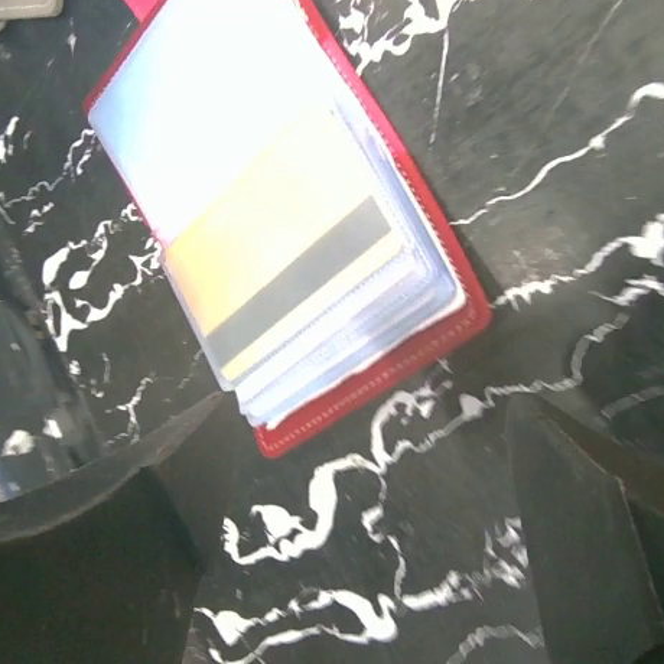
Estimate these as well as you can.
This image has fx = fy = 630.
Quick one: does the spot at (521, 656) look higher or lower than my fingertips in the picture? lower
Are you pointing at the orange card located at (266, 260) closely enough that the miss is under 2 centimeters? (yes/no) no
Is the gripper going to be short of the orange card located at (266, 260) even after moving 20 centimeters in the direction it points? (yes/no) no
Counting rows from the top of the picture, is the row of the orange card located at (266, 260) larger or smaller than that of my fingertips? smaller
